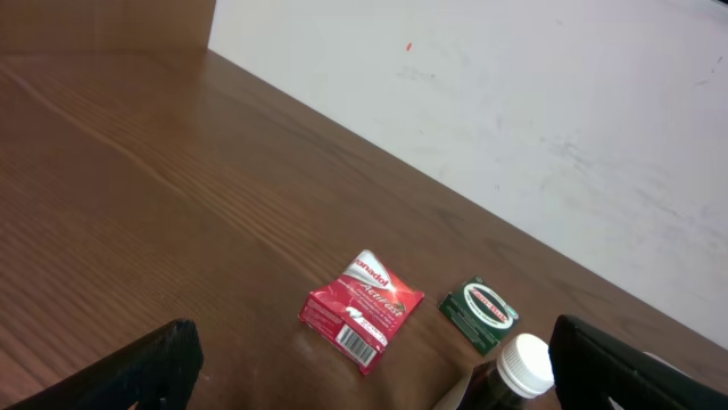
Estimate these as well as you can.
<question>Where does the white cap sit laterally compared with the fingertips? Use centimeters. Answer in JSON. Use signs: + is right.</question>
<answer>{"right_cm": 8.8}</answer>
<question>Would you say the end effector should go up or down, in its camera view, to point directly at the white cap? Answer in JSON.</question>
<answer>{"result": "down"}</answer>
<question>gripper pushed 4 centimetres where it points... still short of the white cap? Answer in JSON.</question>
<answer>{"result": true}</answer>
